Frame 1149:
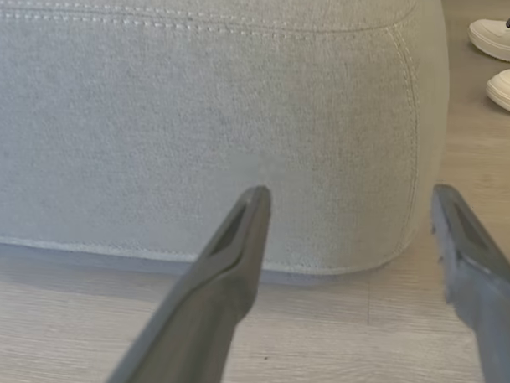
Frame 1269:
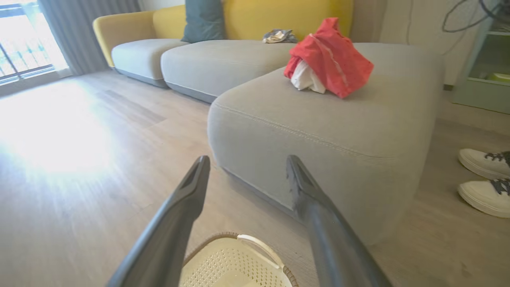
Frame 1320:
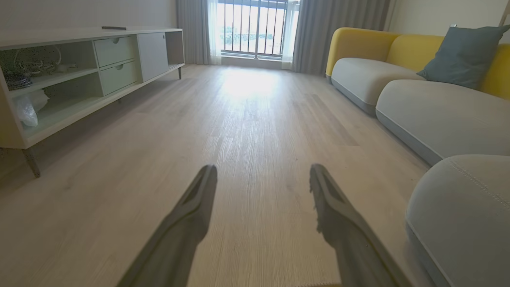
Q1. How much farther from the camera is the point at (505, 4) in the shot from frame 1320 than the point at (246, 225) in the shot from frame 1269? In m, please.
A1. 0.938 meters.

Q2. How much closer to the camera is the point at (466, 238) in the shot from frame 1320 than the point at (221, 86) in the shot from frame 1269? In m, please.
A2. 0.690 meters.

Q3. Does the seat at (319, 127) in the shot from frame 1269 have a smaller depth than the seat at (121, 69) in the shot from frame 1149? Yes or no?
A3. No.

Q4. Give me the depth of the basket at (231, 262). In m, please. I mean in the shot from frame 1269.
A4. About 0.475 meters.

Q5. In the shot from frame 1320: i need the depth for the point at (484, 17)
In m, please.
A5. About 1.734 meters.

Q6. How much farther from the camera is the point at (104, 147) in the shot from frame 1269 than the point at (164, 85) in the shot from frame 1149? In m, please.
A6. 0.759 meters.

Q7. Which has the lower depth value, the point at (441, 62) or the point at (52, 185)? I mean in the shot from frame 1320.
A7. The point at (52, 185).

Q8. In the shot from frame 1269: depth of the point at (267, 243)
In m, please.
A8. About 0.563 meters.

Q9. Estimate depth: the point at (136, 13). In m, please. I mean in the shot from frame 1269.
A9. About 2.270 meters.

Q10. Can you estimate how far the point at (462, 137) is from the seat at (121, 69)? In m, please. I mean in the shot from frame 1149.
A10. About 0.580 meters.

